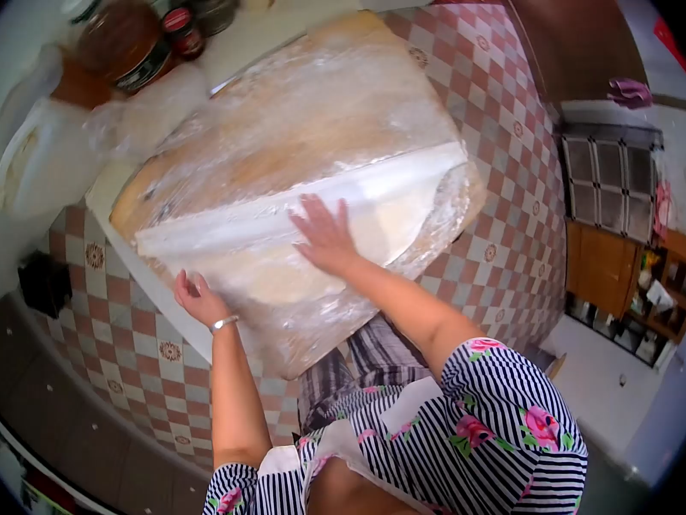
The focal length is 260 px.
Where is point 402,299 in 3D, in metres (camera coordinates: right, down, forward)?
(0.097, 0.069, 0.421)

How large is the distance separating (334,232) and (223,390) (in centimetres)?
34.7

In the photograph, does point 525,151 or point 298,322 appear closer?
point 298,322

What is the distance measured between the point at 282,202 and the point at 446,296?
1.290 meters

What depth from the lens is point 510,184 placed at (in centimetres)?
142.1

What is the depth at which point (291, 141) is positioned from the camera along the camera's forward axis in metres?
0.454

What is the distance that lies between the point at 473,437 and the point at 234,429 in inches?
13.35

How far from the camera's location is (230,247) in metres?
0.471

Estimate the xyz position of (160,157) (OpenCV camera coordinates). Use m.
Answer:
(-0.341, -0.185, 0.381)

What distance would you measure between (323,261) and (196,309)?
10.29 inches

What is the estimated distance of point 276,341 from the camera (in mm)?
577

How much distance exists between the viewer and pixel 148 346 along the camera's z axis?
100.4cm

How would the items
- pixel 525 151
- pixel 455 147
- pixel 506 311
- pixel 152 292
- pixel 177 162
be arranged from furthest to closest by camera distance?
pixel 506 311 > pixel 525 151 > pixel 455 147 > pixel 152 292 > pixel 177 162

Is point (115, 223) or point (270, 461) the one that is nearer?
point (270, 461)

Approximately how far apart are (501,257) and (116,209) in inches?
77.70

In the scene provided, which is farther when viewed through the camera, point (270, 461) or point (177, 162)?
point (177, 162)

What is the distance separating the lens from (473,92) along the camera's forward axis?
1.162 metres

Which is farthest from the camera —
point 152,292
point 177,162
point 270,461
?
point 152,292

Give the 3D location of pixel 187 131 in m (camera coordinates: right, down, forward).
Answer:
(-0.282, -0.226, 0.378)

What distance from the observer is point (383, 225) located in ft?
1.840

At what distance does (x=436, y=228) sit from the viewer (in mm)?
622

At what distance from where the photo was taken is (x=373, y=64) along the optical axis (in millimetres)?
449

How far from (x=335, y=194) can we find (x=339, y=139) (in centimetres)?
11.3
